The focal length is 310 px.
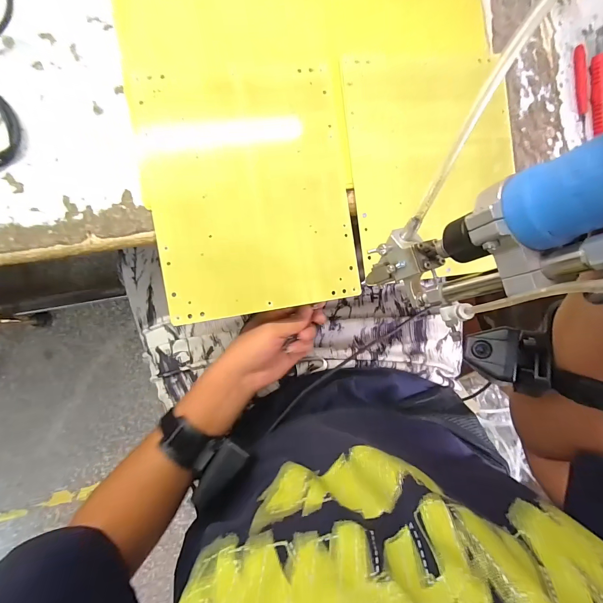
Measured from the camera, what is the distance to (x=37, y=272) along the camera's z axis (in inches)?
38.32

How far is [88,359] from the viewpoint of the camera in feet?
3.27

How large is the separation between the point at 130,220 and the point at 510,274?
31.5 cm

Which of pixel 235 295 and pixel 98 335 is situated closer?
pixel 235 295

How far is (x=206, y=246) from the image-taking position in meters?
0.31

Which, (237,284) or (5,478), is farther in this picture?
(5,478)

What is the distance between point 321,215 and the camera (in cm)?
32.9

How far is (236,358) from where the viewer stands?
33.8cm

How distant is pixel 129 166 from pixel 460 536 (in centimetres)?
38.7

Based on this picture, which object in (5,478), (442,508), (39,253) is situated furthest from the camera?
(5,478)

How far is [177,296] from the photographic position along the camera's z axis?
306mm

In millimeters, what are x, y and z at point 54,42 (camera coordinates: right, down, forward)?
(-232, -244, 296)

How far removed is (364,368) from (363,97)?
0.32 metres

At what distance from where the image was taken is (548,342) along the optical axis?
7.79 inches

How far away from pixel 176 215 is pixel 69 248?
0.11 meters

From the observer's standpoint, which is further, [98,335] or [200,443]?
[98,335]

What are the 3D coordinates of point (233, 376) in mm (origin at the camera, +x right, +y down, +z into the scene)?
(-72, 79, 331)

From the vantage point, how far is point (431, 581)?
182 millimetres

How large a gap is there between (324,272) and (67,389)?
1.04 meters

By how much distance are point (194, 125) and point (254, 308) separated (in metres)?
0.19

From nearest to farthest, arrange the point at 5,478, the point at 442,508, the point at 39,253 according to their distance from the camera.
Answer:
the point at 442,508 → the point at 39,253 → the point at 5,478

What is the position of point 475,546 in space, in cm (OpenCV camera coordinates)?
(9.7, 13.7, 17.5)

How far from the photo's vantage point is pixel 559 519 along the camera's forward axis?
0.20 metres
